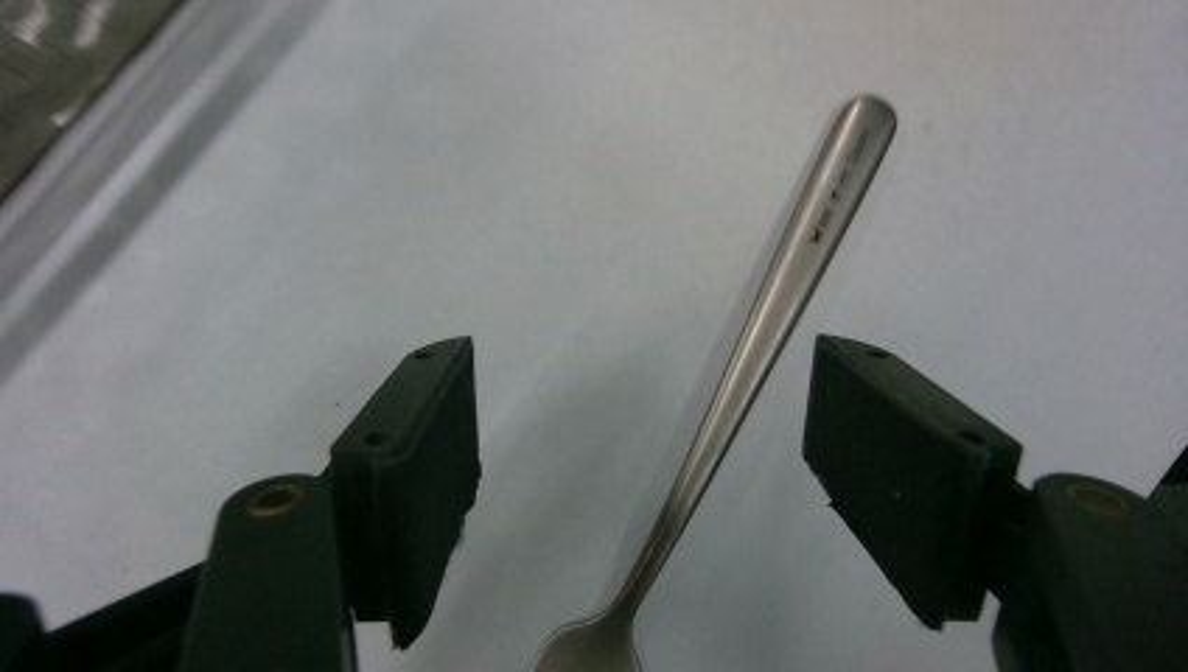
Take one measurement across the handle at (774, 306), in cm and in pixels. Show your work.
True size ~ 13.1 cm
Endpoints: (621, 614), (879, 98)
Size in pixels = sqrt((879 - 621)**2 + (614 - 98)**2) = 577 px
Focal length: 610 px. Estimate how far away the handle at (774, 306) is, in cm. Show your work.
Depth = focal length * true size / size in pixels = 610 * 13.1 / 577 = 13.8 cm
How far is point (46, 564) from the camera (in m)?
0.131
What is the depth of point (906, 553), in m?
0.078
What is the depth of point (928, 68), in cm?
14.1
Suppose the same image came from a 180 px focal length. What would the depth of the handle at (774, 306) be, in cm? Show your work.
Depth = focal length * true size / size in pixels = 180 * 13.1 / 577 = 4.1 cm
